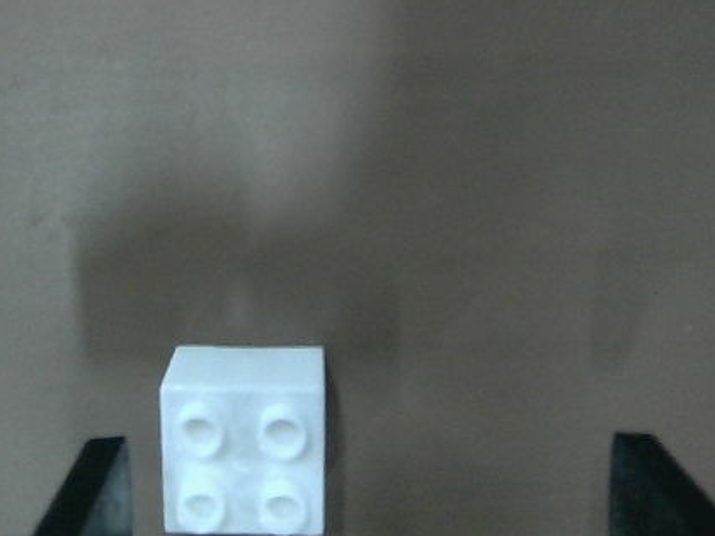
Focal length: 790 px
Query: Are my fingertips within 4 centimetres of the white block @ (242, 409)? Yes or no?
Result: yes
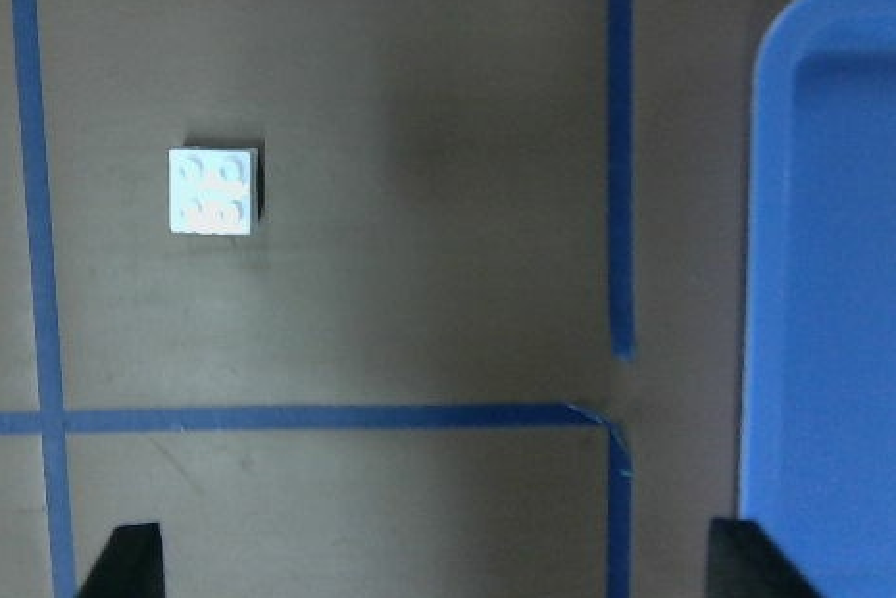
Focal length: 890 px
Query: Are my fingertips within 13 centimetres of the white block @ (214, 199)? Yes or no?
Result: no
